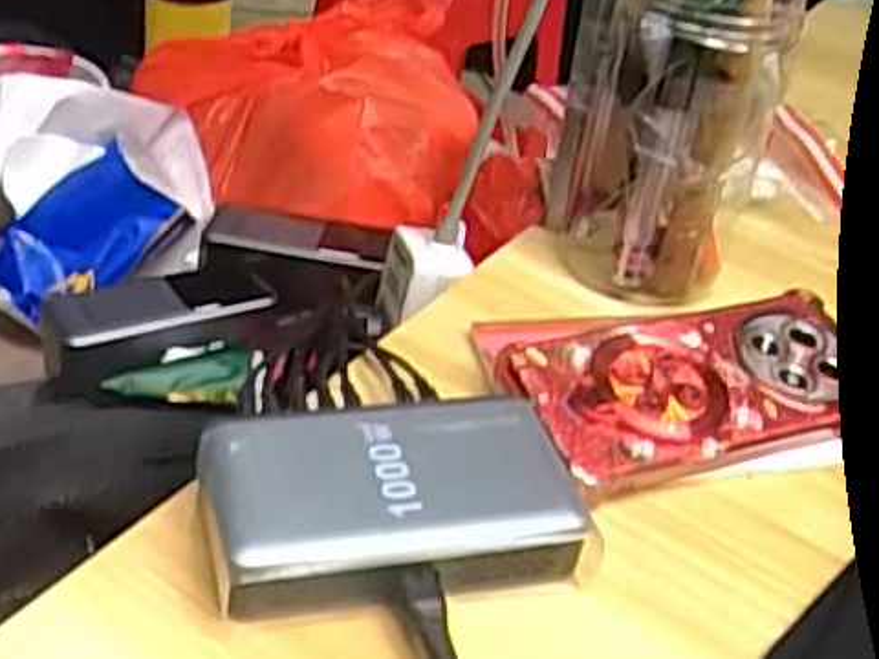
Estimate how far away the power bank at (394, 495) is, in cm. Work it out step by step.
Edge pixels: (204, 527), (574, 480)
Physical span ≈ 13.4 cm
Span in the image = √((574 - 204)² + (527 - 480)²) = 373 px
Focal length ≈ 1120 px
Depth = focal length × physical span / span in the image = 1120 × 13.4 / 373 = 40.2 cm
